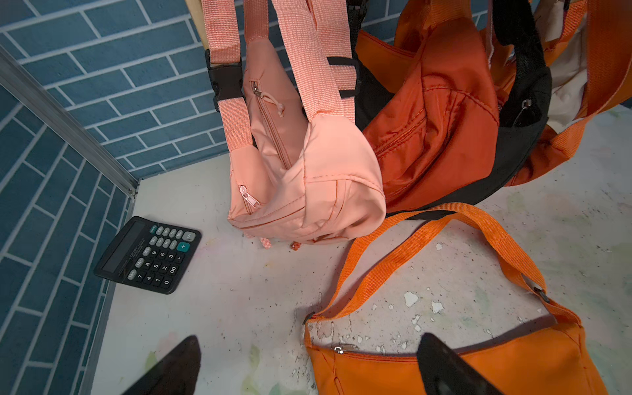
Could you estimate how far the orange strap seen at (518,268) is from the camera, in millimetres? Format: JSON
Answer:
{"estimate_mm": 297}
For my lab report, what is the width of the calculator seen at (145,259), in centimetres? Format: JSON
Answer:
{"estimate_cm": 15.7}
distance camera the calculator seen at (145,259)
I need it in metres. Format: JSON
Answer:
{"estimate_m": 0.405}
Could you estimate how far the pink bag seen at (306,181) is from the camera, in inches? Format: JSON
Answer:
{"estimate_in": 7.2}
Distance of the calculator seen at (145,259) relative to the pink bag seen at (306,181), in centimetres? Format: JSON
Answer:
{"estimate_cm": 38.4}
